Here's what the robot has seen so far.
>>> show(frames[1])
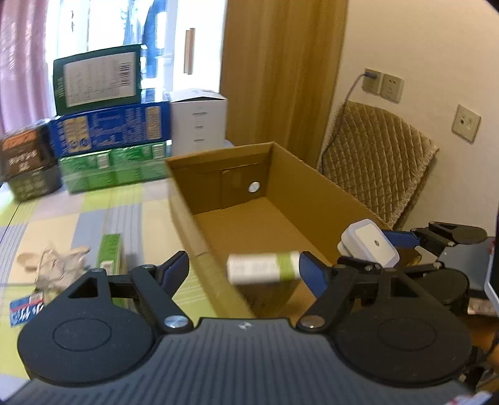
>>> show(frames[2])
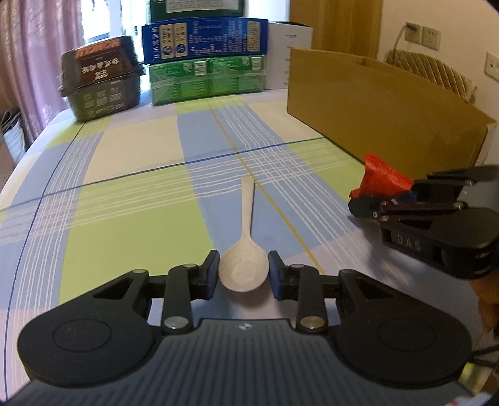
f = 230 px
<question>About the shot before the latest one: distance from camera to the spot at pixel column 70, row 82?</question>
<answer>Looking through the camera, the spot at pixel column 70, row 82 is about 31.9 centimeters away.</answer>
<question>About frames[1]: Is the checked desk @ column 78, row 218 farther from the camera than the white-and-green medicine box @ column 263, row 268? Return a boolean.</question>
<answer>True</answer>
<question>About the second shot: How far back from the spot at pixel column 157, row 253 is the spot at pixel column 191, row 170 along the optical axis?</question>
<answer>Relative to the camera, the spot at pixel column 191, row 170 is deeper than the spot at pixel column 157, row 253 by 9.4 centimeters.</answer>
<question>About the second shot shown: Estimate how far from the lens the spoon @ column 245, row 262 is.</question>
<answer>Relative to the camera, the spoon @ column 245, row 262 sits at a depth of 15.6 centimeters.</answer>
